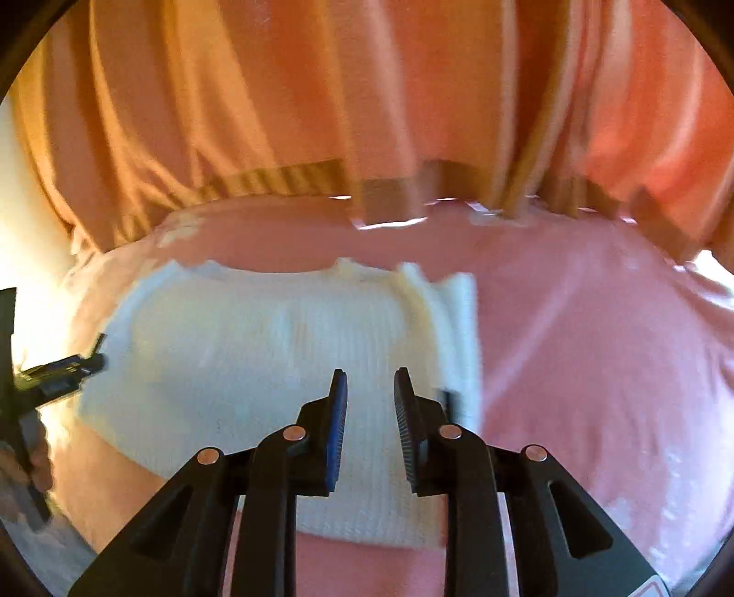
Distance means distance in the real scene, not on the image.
[INFO] Euclidean distance point (357, 174) to point (498, 442): 0.34 m
[INFO] measured depth of point (268, 201): 0.46 m
[INFO] camera range to point (462, 199): 0.40 m
[INFO] depth of point (498, 442): 0.20 m
